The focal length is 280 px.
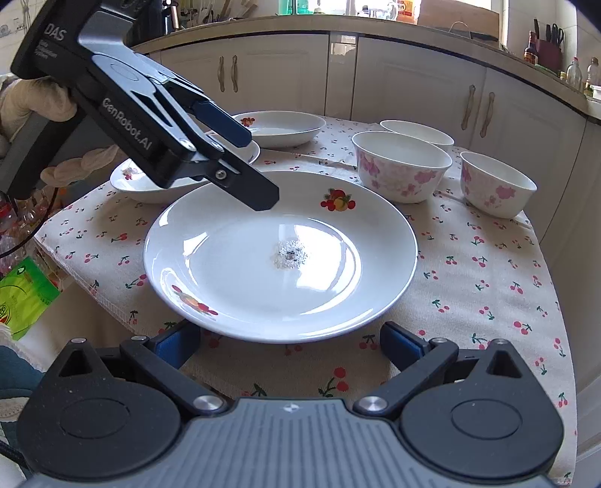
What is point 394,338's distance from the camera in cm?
11.2

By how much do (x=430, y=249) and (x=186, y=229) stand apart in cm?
19.3

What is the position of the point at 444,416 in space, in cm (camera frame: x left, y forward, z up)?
(-3.4, 4.8, -3.5)

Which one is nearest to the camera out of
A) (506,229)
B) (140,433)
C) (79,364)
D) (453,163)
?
(140,433)

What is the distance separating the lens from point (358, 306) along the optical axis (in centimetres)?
14.8

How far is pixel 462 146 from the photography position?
66.9 centimetres

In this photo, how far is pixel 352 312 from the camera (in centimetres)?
14.7

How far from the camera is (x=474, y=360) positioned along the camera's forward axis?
0.07 metres

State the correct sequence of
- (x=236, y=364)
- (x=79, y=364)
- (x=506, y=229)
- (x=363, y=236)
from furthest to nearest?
1. (x=506, y=229)
2. (x=363, y=236)
3. (x=236, y=364)
4. (x=79, y=364)

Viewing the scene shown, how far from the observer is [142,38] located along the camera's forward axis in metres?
0.85

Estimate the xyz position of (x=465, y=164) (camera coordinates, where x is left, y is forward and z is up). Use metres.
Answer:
(-0.196, 0.257, 0.104)

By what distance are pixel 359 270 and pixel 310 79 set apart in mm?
803

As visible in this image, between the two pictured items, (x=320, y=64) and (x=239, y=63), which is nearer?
(x=320, y=64)

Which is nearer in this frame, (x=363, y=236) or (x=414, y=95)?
(x=363, y=236)

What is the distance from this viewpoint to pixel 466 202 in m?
0.29

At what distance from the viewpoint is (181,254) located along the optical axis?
0.545ft

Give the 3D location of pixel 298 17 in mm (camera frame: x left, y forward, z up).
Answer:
(-21, 588, 697)

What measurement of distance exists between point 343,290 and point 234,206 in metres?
0.12

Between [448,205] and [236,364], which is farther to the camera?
[448,205]

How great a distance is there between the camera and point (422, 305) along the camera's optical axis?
170 millimetres

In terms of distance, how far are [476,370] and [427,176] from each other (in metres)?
0.21

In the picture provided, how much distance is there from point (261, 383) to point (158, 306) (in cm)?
8.6

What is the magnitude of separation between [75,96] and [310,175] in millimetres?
201
